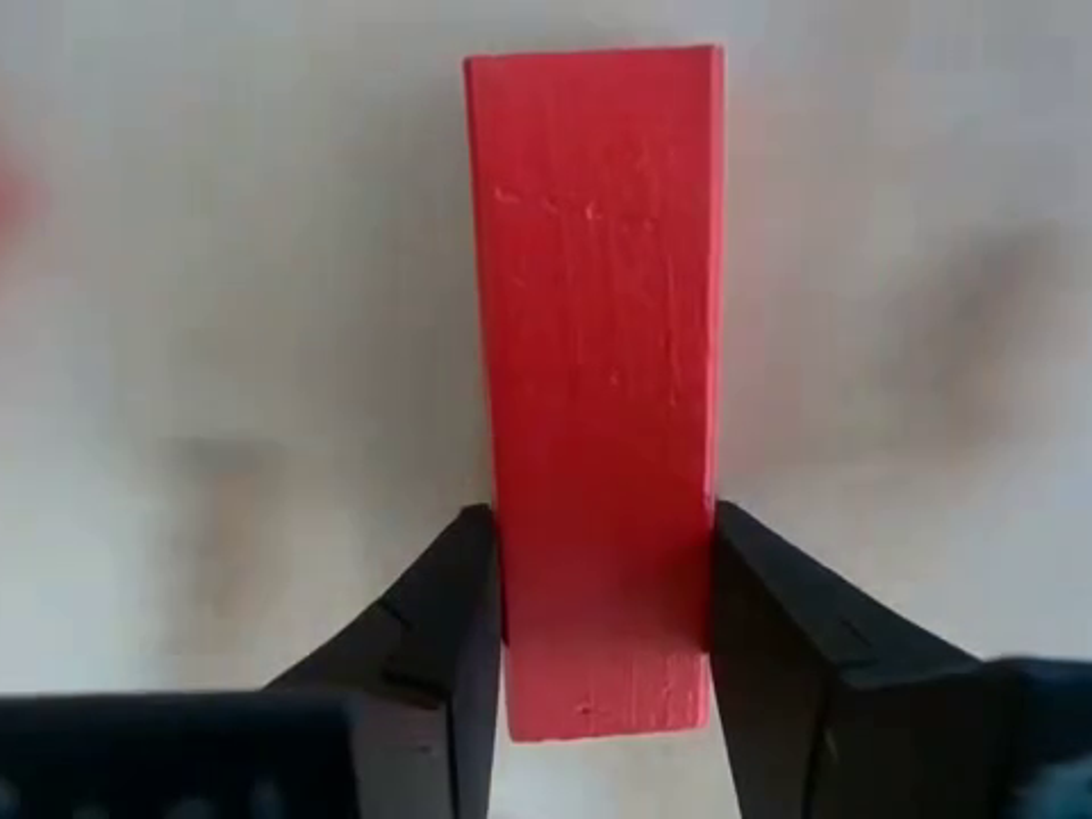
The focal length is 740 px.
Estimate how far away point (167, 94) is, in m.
0.102
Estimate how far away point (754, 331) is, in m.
0.108
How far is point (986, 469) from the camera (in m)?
0.112
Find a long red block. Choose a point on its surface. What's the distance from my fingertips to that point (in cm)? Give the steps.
Where the fingertips would meet: at (596, 536), depth ≈ 10.9 cm
Long red block: at (592, 123), depth ≈ 7.7 cm
Ahead = object depth - fingertip depth = 7.7 - 10.9 = -3.2 cm
Right of the fingertips ≈ -0.3 cm
Down from the fingertips ≈ -4.8 cm
Total distance = √(ahead² + right² + down²) = √((-3.2)² + (-0.3)² + (-4.8)²) = 5.8 cm
